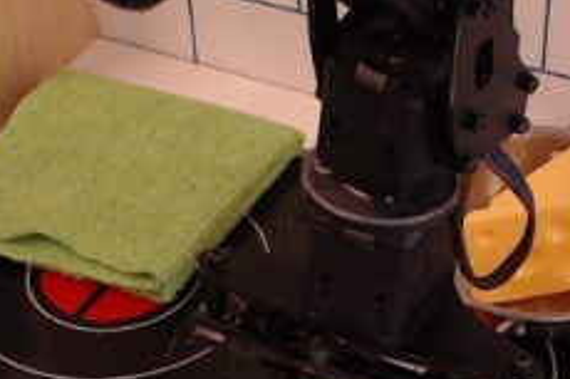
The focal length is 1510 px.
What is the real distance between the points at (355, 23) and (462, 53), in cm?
4.8
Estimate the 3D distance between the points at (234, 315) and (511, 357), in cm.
8.3
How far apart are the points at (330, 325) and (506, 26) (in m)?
0.098
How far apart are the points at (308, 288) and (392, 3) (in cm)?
10.9
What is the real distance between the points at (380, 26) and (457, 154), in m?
0.039
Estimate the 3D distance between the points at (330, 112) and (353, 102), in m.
0.008
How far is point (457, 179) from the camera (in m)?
0.385
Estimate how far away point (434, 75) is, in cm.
35.6
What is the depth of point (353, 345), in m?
0.404
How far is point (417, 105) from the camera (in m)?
0.351
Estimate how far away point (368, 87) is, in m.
0.356
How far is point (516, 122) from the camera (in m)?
0.382
